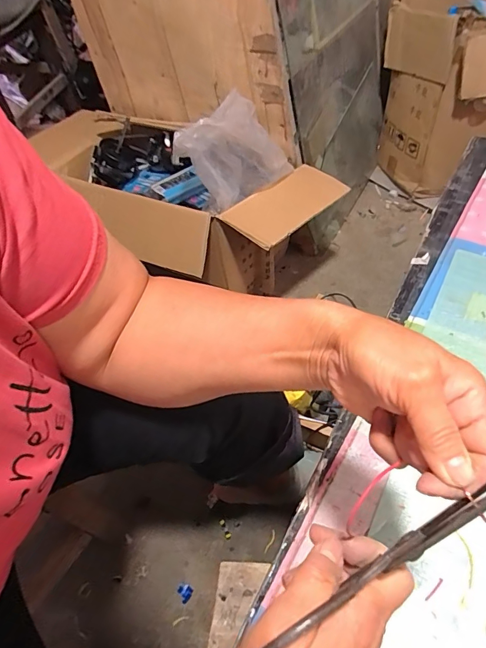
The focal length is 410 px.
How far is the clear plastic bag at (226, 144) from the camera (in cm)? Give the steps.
Opposite edges: (230, 91), (288, 175)
True span ≈ 18.7 cm
Apparent span = √((288 - 230)² + (175 - 91)²) = 102 px
Depth = focal length · true span / apparent span = 410 · 18.7 / 102 = 75.2 cm
